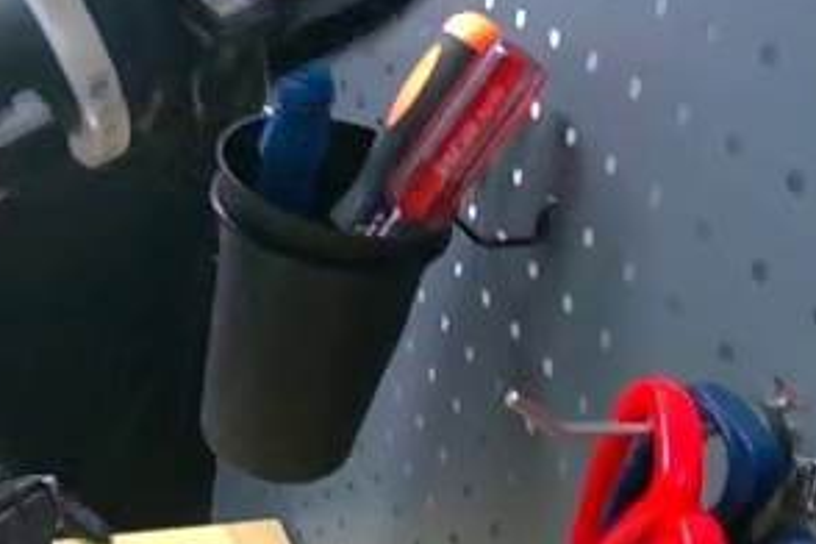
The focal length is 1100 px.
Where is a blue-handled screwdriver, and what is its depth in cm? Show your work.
Position in the image: (290, 134)
Edge pixels: (263, 129), (331, 143)
Apparent size = sqrt((331 - 263)^2 + (143 - 129)^2) = 69 px
Physical size: about 2.2 cm
Distance from the camera = focal length * physical size / apparent size = 1100 * 2.2 / 69 = 35.1 cm
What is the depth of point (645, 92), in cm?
30.8
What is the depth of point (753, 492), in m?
0.233
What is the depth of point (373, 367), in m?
0.381
